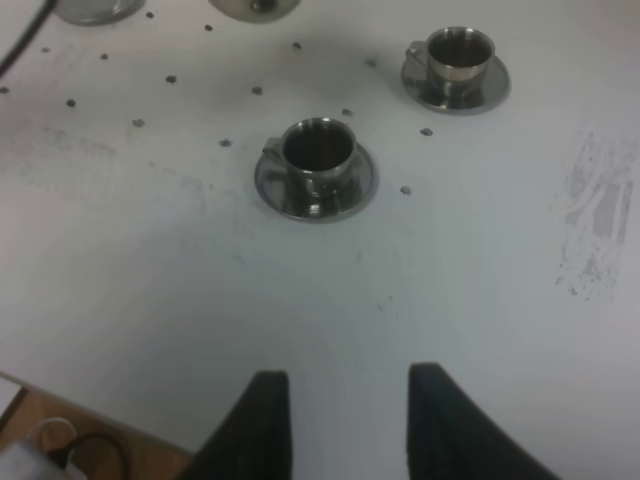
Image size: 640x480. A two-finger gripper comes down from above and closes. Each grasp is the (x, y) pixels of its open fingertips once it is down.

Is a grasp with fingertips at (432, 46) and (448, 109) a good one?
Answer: Yes

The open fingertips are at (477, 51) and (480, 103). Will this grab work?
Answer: Yes

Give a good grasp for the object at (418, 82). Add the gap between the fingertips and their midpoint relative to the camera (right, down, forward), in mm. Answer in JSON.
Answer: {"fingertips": [[396, 67], [496, 80]], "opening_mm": 88, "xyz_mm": [113, -151, 535]}

